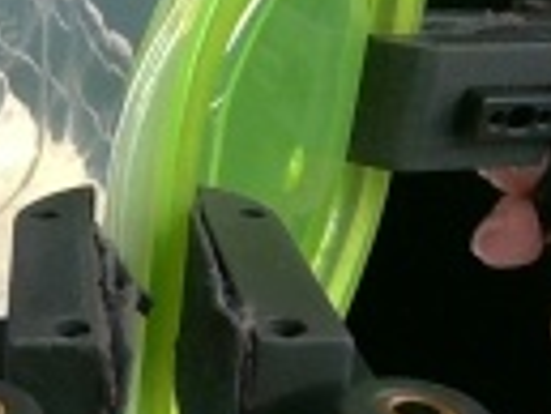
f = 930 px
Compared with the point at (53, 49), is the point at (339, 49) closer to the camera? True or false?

false

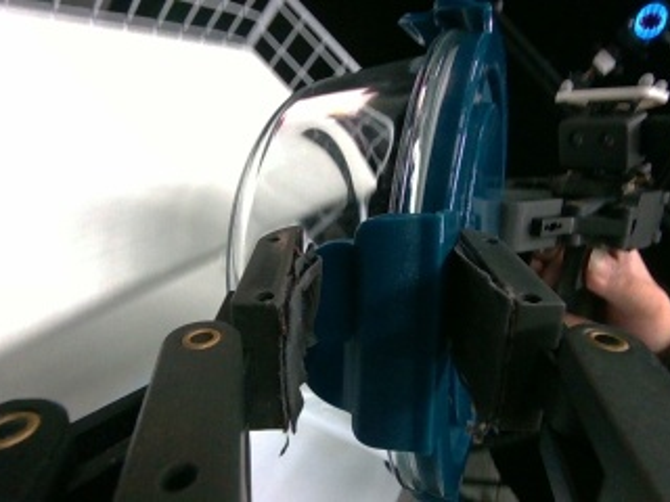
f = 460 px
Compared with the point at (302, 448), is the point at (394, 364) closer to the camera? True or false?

true

